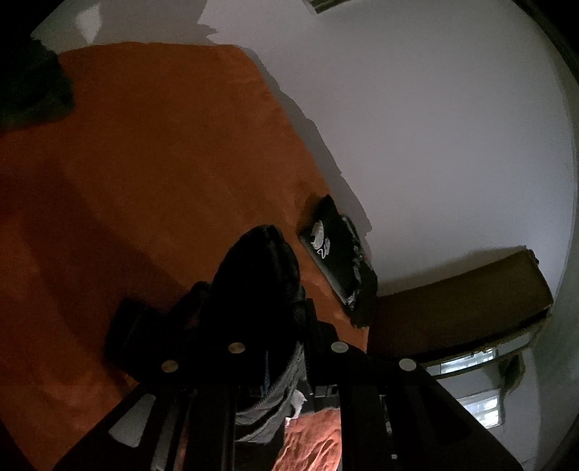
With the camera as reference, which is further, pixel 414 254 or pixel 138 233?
pixel 414 254

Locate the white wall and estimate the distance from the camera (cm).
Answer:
[434,127], 81.6 cm

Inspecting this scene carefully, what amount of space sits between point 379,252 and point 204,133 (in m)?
1.28

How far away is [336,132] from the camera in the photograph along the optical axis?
3.398 feet

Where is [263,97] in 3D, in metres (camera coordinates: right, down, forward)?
(-0.101, -0.600, 0.763)

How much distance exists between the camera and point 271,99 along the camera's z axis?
0.81 meters

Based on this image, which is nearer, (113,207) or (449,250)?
(113,207)

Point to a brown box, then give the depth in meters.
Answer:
[467, 301], 1.083 meters

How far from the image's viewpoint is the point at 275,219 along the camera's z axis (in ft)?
2.01

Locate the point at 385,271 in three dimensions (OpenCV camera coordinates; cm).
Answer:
(68.7, 19.3, 147.3)

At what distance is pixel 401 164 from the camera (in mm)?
1013

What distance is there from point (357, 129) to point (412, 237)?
28.94 inches

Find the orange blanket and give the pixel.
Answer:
(152,152)

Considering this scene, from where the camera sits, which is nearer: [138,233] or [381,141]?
[138,233]

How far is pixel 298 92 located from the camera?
954mm

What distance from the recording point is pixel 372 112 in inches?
35.44

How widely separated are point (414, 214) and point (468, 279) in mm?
672

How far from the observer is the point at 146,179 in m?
0.31

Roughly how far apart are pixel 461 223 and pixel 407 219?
0.38 m

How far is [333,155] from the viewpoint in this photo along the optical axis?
1.12 m
